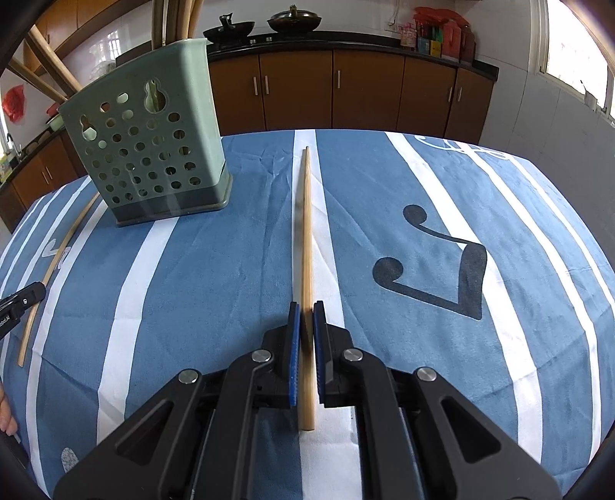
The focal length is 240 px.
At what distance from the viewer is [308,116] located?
3.941 ft

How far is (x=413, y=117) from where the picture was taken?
1217 millimetres

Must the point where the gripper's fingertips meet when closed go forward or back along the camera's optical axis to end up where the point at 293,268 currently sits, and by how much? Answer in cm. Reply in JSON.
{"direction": "forward", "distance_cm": 2.5}

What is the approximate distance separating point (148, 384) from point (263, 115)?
1.356 meters

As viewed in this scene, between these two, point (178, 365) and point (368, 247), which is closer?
point (178, 365)

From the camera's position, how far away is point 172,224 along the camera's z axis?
0.616 feet

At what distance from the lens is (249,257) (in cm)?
16.1

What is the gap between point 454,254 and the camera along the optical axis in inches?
6.25

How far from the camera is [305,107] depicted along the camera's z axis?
1.156 metres

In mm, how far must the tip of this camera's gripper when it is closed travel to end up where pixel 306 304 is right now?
7

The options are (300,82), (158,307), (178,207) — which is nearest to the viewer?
(158,307)

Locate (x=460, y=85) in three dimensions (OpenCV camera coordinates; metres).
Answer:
(0.977, -1.051, 1.002)

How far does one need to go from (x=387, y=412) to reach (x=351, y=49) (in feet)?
4.594

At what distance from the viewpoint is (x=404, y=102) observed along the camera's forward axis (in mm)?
1144

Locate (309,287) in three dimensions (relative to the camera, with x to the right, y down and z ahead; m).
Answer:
(0.002, 0.022, 0.140)

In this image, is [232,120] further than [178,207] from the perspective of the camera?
Yes

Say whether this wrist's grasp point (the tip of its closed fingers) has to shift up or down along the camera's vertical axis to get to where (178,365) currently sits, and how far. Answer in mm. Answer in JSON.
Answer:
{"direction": "down", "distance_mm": 30}

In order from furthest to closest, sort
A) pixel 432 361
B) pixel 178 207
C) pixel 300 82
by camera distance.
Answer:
1. pixel 300 82
2. pixel 178 207
3. pixel 432 361

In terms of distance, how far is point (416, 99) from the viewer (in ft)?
3.676

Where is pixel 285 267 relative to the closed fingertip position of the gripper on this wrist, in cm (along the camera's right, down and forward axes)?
(-1.6, -2.5, 2.6)

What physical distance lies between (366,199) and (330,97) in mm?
1217

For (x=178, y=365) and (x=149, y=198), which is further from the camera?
(x=149, y=198)

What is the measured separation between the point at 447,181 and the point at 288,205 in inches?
7.18

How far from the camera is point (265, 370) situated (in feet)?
0.244

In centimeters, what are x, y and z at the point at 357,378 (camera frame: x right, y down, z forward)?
(1.7, 4.3, 7.1)

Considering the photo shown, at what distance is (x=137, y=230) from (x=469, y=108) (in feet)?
6.051

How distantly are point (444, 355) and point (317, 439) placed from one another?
0.083 meters
